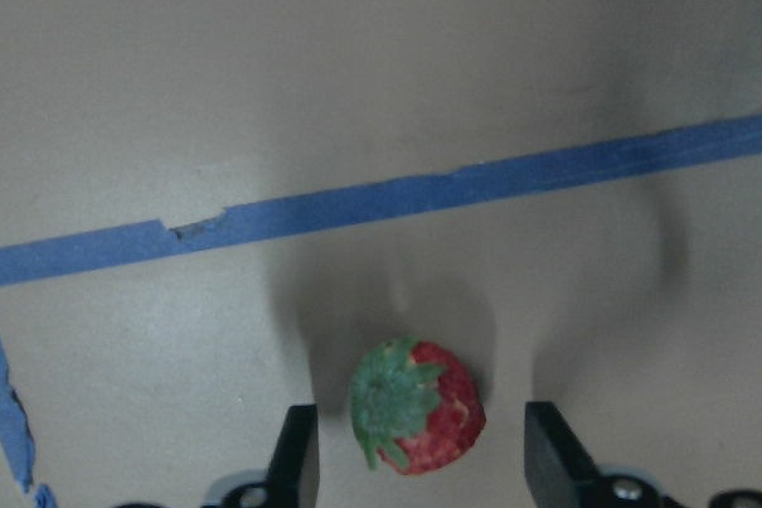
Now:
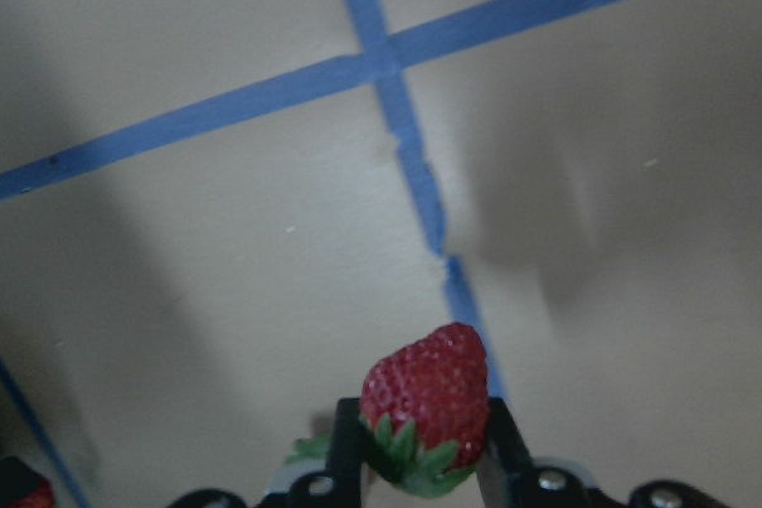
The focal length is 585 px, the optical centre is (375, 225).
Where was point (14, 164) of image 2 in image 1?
out of view
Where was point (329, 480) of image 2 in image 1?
on the gripper
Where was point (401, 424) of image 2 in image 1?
out of view
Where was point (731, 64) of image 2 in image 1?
[305, 317]
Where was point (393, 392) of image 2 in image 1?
out of view
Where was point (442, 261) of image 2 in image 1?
[31, 493]
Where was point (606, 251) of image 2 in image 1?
[207, 482]
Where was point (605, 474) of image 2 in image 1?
out of view
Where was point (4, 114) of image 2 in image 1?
out of view
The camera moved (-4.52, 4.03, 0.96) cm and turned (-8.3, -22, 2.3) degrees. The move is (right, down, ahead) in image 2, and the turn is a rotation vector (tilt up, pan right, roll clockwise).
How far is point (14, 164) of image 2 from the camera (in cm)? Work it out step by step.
In image 1: out of view, so can't triangulate
Estimated depth ~ 23.0 cm
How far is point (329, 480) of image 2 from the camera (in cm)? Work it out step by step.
In image 1: it moves with the camera, so can't triangulate
Estimated depth ~ 11.5 cm
